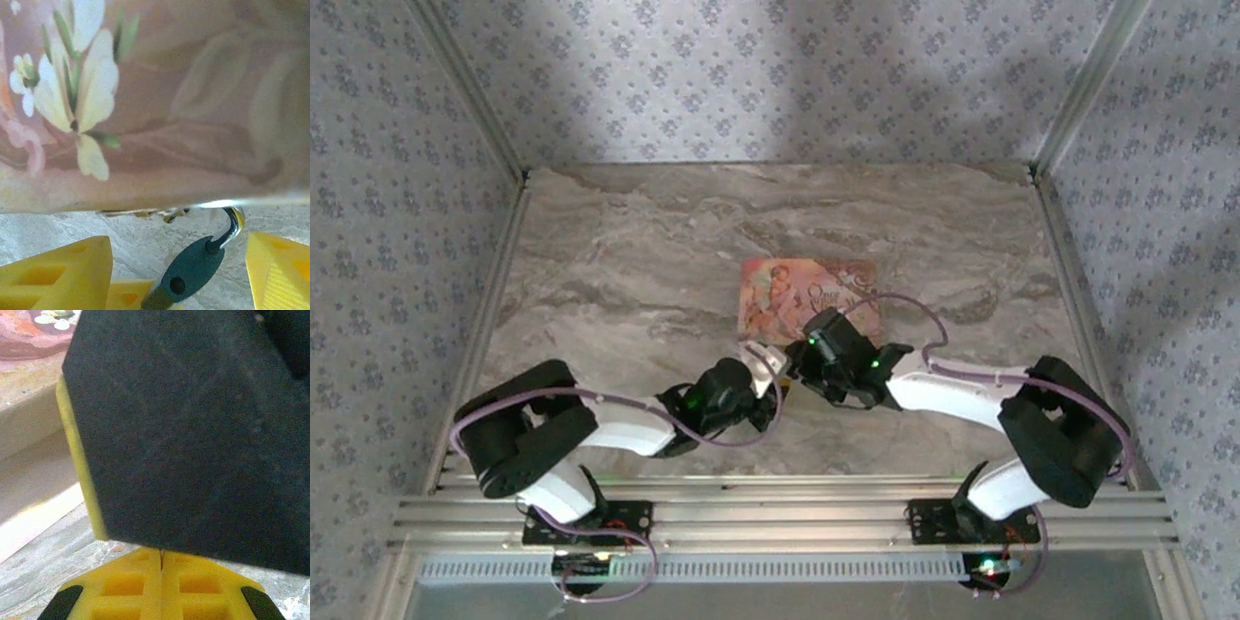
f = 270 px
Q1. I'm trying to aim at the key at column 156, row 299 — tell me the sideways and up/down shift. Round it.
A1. left: 0.01 metres, then down: 0.02 metres

